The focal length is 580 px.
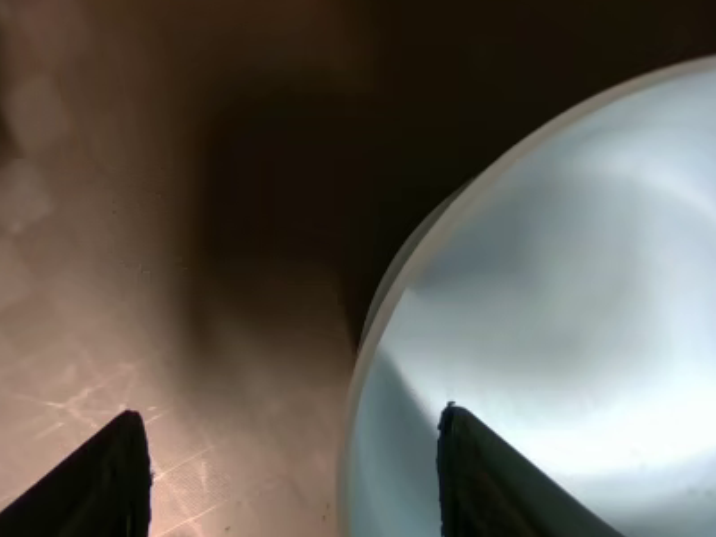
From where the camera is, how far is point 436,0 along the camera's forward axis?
0.122 meters

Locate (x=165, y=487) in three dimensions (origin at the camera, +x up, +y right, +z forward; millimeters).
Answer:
(-50, -44, 130)

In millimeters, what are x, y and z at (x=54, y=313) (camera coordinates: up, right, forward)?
(-10, -66, 119)

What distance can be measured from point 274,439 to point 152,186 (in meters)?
0.063

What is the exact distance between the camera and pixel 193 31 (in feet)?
0.375

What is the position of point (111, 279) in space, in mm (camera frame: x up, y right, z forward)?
(-2, -54, 120)

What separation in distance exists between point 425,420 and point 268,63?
83 mm

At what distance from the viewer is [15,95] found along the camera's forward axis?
111 mm

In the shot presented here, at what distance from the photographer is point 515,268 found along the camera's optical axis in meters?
0.126

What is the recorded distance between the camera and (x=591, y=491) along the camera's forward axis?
13.5 cm

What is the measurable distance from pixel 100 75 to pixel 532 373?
0.365ft

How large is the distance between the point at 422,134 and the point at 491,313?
41 millimetres

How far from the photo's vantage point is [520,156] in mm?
126

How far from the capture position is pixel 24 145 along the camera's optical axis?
4.43 inches

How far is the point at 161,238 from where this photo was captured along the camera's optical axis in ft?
0.395

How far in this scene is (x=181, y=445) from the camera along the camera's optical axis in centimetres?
12.9

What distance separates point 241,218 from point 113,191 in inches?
1.10

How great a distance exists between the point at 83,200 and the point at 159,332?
0.033m
